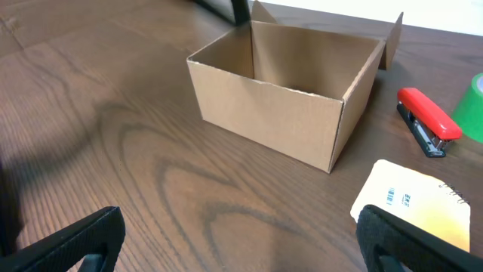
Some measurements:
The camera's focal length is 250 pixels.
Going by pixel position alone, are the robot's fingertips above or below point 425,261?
Above
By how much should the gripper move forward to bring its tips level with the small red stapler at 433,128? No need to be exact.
17 cm
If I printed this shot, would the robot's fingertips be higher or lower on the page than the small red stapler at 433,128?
Lower
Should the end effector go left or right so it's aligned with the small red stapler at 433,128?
Right
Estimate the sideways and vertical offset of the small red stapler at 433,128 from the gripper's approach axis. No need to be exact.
Right: 21 cm and down: 3 cm
